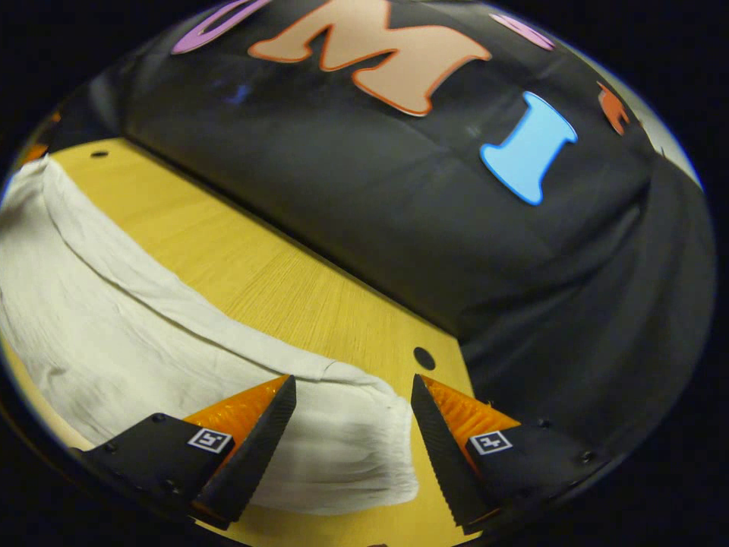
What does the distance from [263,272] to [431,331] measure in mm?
415

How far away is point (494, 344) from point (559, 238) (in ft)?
1.181

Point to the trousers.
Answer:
(119,334)

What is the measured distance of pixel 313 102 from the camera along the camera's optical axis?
1.063 feet

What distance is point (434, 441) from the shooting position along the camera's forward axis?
0.085 m

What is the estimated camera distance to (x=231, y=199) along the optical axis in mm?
436

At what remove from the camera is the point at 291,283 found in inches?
14.53

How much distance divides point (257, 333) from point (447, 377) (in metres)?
0.382

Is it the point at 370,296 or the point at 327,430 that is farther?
the point at 370,296

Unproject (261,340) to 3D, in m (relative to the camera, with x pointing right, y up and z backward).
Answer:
(-0.111, -0.083, -0.238)

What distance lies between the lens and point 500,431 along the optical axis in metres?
0.064

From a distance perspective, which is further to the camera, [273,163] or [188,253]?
[273,163]

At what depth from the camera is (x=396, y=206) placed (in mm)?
409

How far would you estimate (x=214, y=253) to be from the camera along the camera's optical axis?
0.306 metres

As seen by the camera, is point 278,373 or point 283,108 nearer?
point 278,373

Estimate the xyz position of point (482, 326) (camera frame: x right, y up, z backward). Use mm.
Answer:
(305, -152, -561)

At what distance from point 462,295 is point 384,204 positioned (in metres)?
0.280

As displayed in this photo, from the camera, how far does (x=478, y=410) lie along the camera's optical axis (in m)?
0.091
